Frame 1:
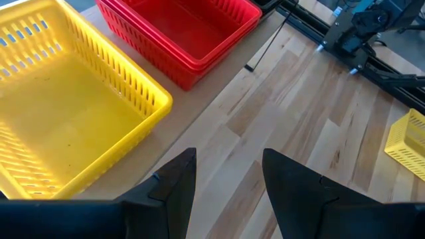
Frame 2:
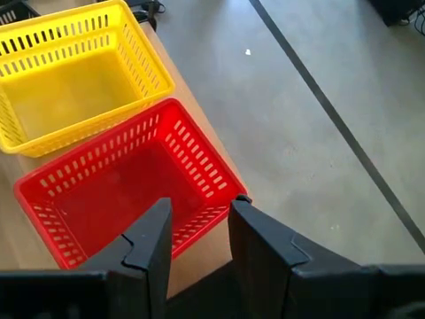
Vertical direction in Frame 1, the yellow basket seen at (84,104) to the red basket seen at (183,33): up.
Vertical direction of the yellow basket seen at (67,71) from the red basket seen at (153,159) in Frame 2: up
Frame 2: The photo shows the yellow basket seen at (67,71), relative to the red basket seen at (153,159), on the left.
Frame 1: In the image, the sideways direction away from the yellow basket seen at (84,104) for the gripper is right.
